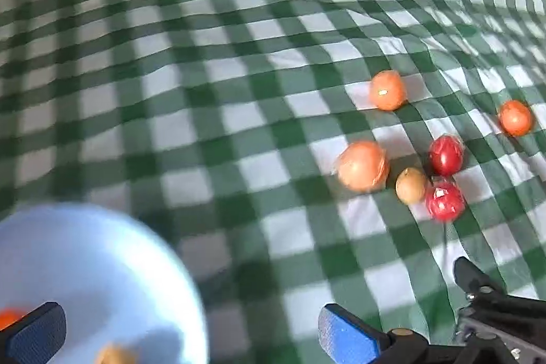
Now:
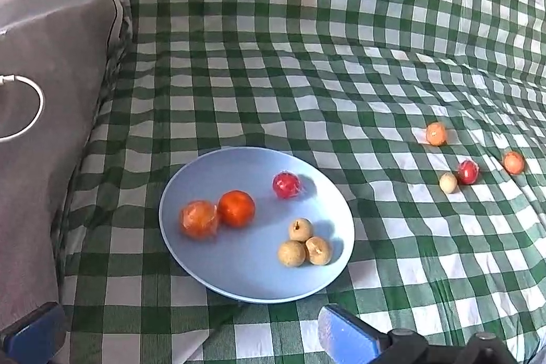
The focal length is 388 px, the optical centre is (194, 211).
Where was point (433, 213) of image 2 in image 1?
[385, 255]
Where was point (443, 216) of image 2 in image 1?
[402, 257]
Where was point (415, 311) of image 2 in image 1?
out of view
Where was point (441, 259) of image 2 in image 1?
hidden
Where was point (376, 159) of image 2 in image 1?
[279, 164]
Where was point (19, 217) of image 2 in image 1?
out of view
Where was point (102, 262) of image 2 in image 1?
out of view
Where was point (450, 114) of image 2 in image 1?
[410, 48]
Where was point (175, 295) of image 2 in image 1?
out of view
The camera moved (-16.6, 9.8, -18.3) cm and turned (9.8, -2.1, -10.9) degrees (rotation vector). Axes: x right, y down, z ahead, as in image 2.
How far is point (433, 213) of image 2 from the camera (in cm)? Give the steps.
In image 1: (385, 255)
Lens distortion: too large to triangulate
Depth by eye ≈ 42.0 cm
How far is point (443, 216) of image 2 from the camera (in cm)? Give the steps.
In image 1: (402, 257)
Lens distortion: too large to triangulate
Depth by eye ≈ 41.4 cm
